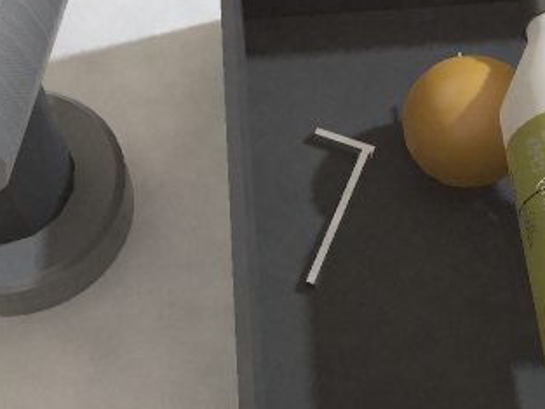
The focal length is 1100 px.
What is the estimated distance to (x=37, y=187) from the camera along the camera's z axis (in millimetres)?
494

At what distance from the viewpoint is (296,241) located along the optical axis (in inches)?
21.56

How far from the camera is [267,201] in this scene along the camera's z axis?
21.99 inches

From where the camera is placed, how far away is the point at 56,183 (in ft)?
1.670

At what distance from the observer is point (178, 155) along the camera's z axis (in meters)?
0.577

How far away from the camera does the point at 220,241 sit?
0.553m

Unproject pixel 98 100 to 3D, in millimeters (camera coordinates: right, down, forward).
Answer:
(-93, -56, 595)

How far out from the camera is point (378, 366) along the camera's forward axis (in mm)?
516

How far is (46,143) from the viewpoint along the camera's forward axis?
48.4cm

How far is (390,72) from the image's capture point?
59.1 cm
